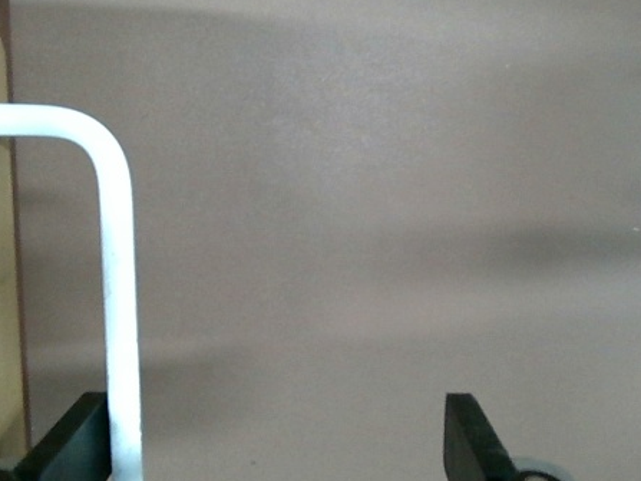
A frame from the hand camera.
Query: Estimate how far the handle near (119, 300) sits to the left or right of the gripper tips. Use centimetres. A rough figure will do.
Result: left 3
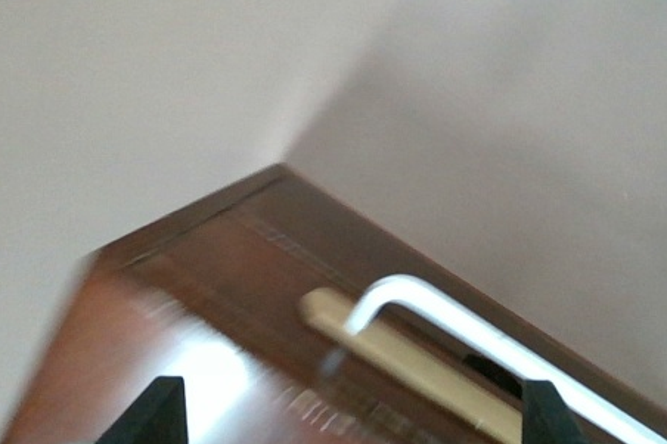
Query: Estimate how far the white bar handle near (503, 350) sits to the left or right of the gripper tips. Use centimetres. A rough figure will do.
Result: right 6
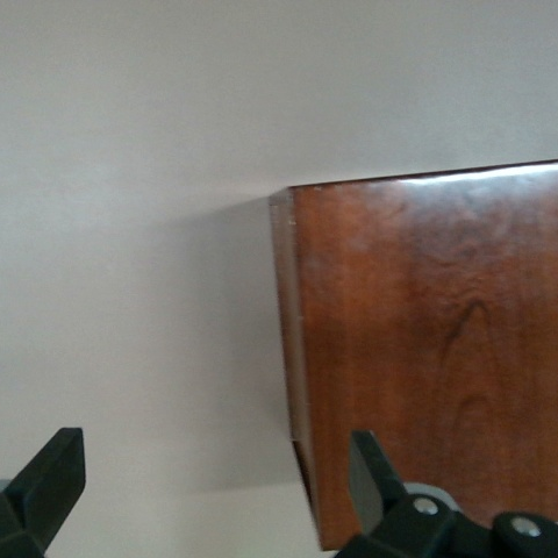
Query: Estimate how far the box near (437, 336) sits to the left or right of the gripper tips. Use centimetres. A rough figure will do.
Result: right 18
